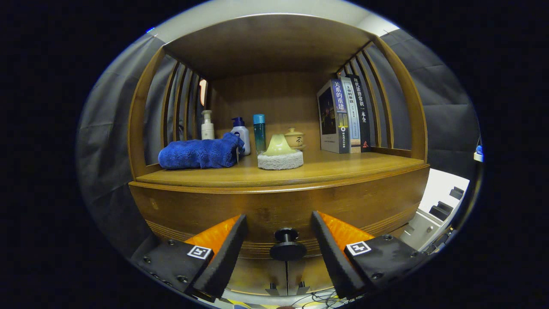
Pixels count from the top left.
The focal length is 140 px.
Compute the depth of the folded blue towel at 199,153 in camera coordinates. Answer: 0.244 meters
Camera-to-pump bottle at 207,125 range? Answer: 0.461 meters
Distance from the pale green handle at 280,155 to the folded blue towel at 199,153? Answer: 0.157 meters
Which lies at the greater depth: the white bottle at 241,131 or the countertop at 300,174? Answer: the white bottle
